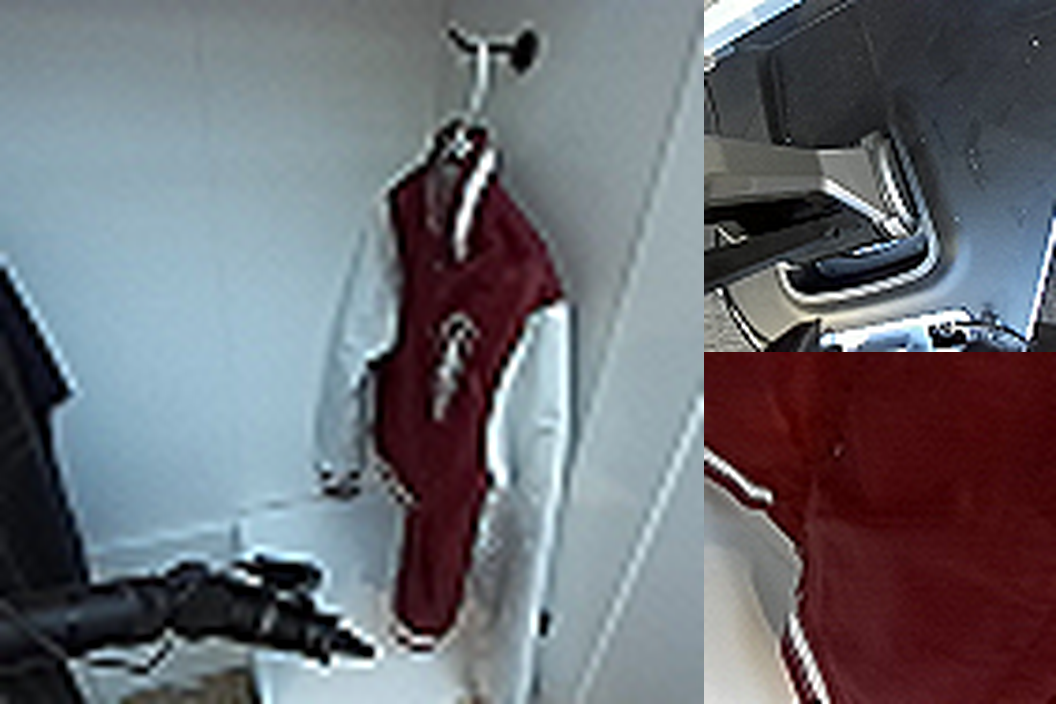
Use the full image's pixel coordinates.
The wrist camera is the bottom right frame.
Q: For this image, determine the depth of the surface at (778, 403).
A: About 31.6 cm.
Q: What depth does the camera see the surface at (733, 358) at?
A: The depth is 30.6 cm.
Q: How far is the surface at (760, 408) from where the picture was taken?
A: Close to 32.4 cm.
